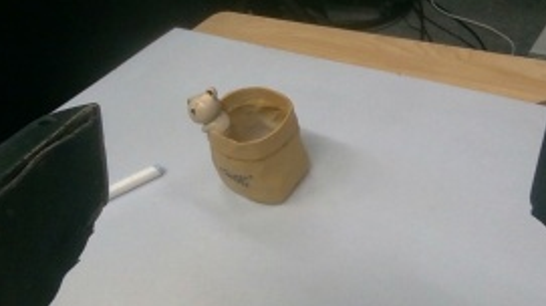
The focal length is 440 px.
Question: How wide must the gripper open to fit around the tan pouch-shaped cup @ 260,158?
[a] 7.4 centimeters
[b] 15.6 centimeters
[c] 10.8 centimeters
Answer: a

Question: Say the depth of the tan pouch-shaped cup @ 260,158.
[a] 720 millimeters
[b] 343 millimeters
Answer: b

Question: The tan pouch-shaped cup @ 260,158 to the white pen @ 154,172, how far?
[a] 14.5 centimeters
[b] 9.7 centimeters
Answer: a

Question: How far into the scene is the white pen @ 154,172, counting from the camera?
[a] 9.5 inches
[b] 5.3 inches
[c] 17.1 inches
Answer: c

